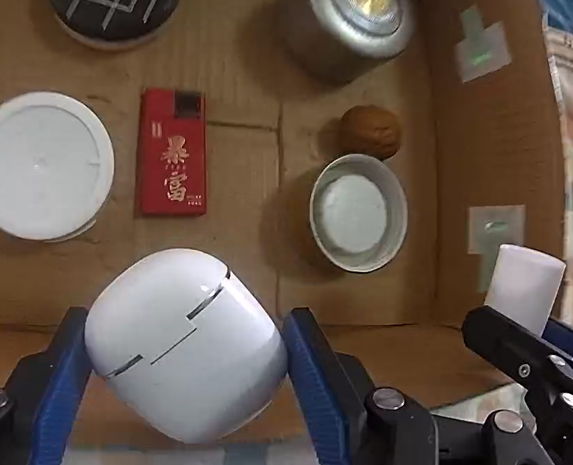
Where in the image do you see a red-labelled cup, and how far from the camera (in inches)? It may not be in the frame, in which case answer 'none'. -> none
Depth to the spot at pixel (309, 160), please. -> 10.1in
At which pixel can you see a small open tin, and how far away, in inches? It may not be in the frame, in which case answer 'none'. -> (357, 211), 9.3in
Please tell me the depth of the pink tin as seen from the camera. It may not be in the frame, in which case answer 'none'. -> none
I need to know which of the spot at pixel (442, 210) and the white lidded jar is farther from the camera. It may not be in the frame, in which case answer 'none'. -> The spot at pixel (442, 210)
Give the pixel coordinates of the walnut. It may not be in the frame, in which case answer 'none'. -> (371, 133)
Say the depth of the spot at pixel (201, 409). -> 4.2in
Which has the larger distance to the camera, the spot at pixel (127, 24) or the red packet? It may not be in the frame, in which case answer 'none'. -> The red packet
